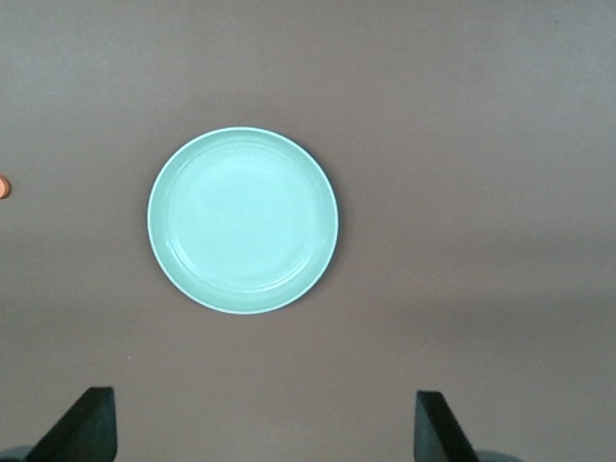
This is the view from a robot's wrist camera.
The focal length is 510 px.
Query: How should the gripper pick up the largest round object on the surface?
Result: Grip it gently by its raised rim and keep it level.
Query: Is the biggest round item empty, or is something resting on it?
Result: Empty
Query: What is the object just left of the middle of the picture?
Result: A pale turquoise plate
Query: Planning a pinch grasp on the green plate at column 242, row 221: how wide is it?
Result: About 20.0 centimetres.
